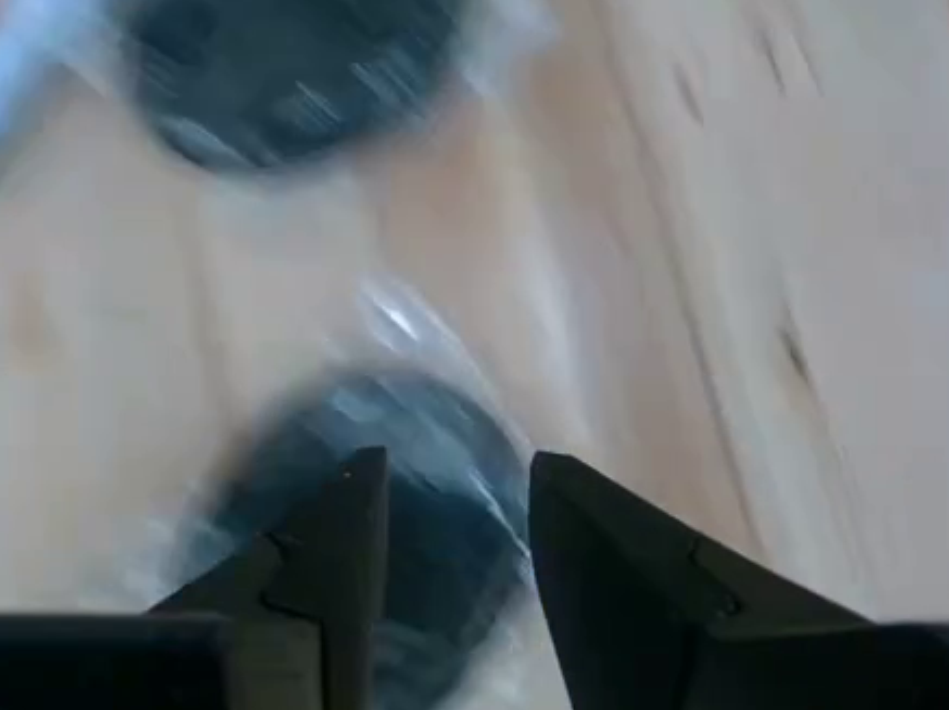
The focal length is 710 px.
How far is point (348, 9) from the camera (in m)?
0.186
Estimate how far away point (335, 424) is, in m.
0.178
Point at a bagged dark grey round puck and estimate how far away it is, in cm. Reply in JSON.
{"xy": [292, 48], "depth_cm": 18.5}
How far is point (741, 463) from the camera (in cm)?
18.2
